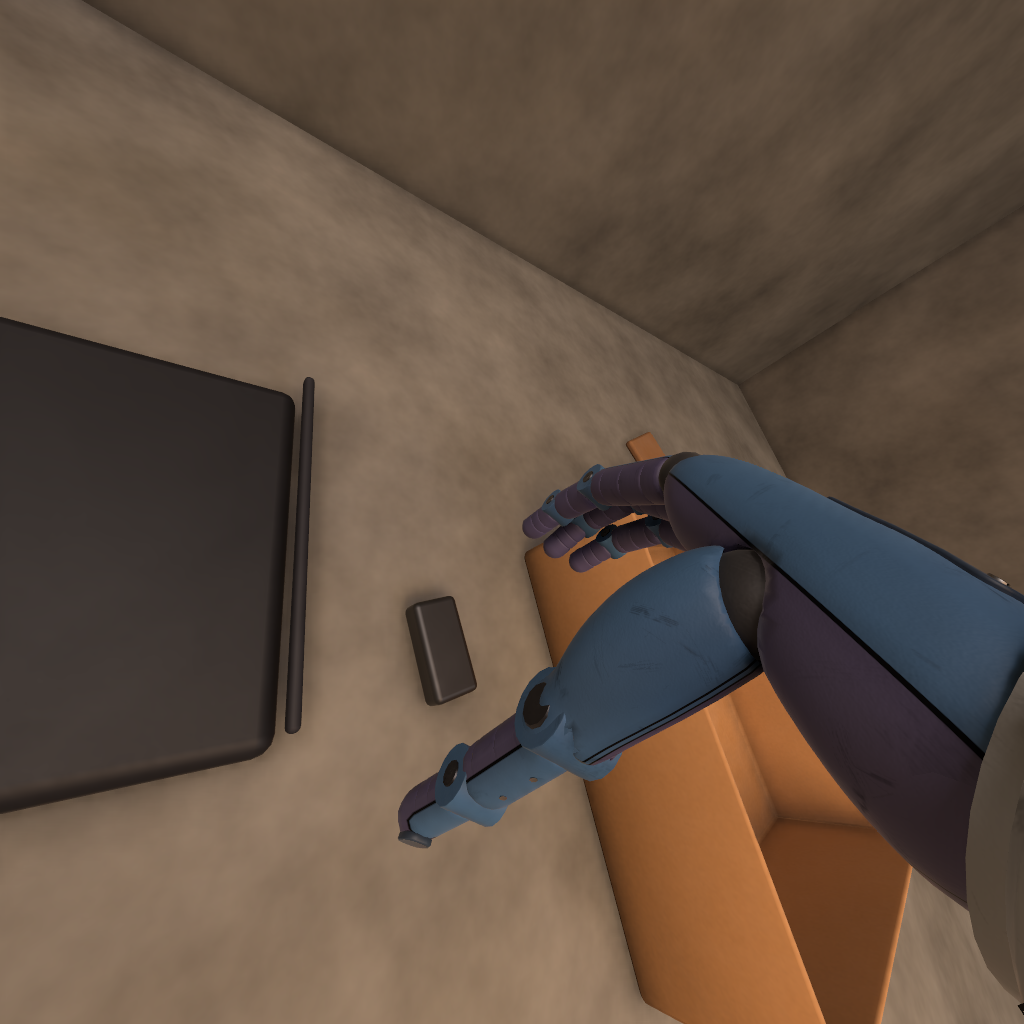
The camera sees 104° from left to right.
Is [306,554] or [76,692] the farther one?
[306,554]

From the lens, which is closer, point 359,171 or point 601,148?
point 359,171

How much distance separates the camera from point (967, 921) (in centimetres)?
114.0

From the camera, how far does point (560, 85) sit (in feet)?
2.654

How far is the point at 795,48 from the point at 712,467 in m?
1.343

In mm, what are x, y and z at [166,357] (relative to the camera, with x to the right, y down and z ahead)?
(-395, -176, 454)

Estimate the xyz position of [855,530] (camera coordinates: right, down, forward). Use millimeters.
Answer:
(60, 3, 70)

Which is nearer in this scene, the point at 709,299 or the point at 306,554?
the point at 306,554

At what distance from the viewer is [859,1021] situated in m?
0.398

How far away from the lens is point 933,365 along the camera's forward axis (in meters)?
1.602

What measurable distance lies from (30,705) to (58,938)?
0.154m

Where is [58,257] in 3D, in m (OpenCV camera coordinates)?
(-0.490, -0.275, 0.430)

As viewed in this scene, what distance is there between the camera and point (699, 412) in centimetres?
155.9

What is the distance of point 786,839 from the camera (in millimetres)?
706

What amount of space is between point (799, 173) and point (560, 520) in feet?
5.010

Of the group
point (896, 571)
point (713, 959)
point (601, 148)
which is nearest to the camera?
point (896, 571)

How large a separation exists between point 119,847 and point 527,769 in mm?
398

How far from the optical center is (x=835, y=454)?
6.015 feet

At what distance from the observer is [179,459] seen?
39.0 cm

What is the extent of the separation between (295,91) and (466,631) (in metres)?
1.003

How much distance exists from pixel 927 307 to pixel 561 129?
1.746 metres

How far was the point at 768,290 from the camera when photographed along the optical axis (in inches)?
60.04

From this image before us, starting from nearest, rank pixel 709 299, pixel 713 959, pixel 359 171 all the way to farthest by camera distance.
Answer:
1. pixel 713 959
2. pixel 359 171
3. pixel 709 299
